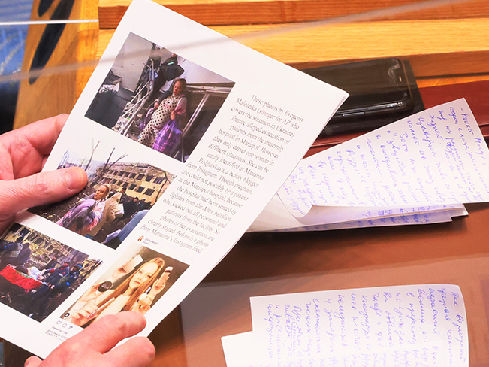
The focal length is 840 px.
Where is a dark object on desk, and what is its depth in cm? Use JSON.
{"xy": [370, 92], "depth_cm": 80.5}
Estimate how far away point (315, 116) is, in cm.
70.9
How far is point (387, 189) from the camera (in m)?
0.777
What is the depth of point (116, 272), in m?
0.713
